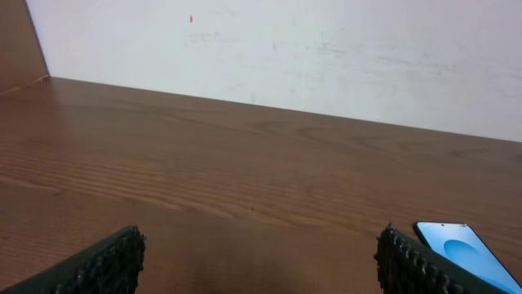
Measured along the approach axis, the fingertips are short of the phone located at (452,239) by 165 mm.
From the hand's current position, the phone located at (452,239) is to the right.
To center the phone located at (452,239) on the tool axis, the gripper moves 229 mm right and 167 mm down.
